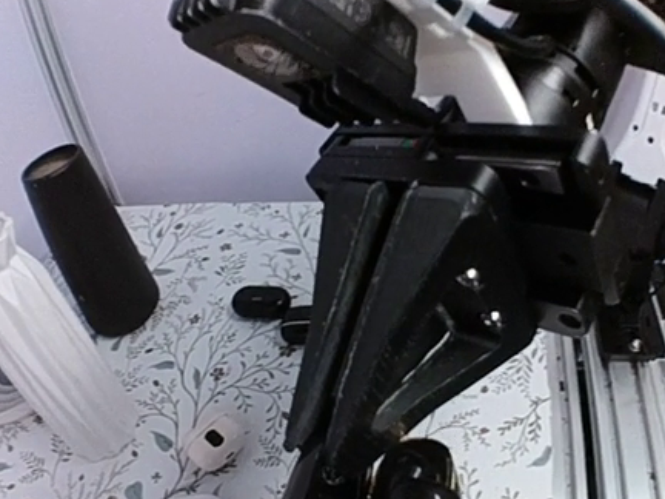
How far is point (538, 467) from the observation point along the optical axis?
1.234 ft

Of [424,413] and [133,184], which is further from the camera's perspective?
[133,184]

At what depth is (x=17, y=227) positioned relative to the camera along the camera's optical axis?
0.686m

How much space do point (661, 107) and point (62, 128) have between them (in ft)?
2.689

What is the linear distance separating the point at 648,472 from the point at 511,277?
0.341 meters

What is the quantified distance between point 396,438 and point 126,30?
0.721 m

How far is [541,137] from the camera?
125 millimetres

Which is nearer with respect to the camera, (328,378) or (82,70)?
(328,378)

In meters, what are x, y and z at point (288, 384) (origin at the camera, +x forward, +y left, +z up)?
(0.489, 0.043, -0.128)

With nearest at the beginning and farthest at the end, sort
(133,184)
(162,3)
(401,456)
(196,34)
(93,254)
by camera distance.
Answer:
1. (196,34)
2. (401,456)
3. (93,254)
4. (162,3)
5. (133,184)

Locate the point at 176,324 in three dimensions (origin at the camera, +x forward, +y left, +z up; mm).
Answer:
(579, 179, -83)

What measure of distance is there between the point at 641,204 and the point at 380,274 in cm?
37.3

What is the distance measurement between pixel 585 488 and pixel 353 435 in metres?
0.329

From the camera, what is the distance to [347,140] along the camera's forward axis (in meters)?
0.176

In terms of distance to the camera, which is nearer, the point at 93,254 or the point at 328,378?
the point at 328,378

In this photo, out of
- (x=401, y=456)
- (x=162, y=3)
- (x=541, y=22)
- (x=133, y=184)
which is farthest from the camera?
(x=133, y=184)

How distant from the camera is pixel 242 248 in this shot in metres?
0.667

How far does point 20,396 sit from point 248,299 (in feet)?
0.949

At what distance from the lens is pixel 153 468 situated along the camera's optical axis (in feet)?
1.421

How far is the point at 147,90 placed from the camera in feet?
2.402

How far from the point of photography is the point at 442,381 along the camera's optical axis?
146mm

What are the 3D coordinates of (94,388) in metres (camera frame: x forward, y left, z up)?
(0.413, 0.207, -0.117)

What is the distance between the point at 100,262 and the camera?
52.2cm
